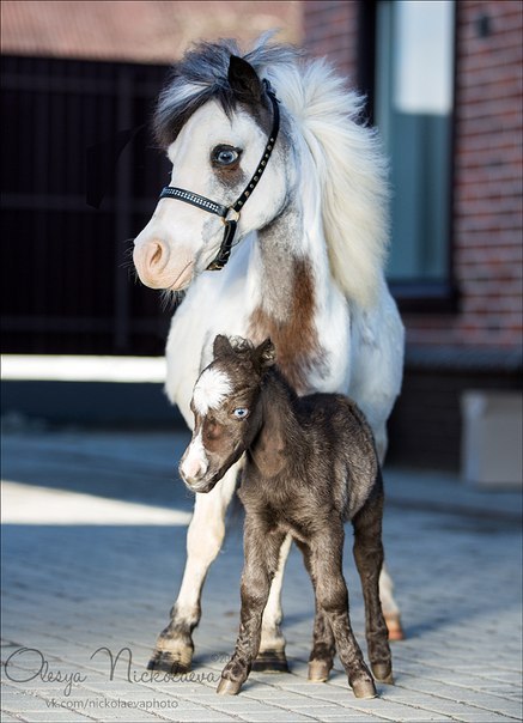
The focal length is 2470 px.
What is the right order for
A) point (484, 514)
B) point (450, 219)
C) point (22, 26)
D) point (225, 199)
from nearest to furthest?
point (225, 199), point (484, 514), point (450, 219), point (22, 26)

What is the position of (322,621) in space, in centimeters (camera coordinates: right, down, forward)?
(23, 97, 924)

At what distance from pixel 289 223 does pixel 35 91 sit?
84.7 ft

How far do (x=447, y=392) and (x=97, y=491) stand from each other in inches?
128

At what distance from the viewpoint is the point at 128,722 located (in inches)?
333

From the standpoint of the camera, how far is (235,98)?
8884mm

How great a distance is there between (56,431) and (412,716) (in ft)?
74.8

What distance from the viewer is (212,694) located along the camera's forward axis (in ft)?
30.1

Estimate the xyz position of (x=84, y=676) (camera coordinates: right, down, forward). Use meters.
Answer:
(-0.69, 1.23, 9.66)

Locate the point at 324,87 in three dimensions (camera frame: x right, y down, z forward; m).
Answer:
(0.25, -1.08, 9.73)

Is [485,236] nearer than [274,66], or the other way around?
[274,66]

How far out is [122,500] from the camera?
20.2 metres

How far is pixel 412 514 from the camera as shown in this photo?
743 inches

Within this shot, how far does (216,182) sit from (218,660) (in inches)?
94.3

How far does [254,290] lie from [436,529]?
27.2 ft

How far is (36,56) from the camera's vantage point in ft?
114

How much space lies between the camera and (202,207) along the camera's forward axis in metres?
8.62

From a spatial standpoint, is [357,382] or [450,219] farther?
[450,219]

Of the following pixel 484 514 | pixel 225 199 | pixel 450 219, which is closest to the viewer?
pixel 225 199

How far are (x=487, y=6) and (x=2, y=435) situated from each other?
35.4 feet

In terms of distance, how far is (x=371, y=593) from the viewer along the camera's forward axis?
9359 mm

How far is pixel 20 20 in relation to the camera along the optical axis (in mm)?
36396

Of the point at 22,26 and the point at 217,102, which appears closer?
the point at 217,102
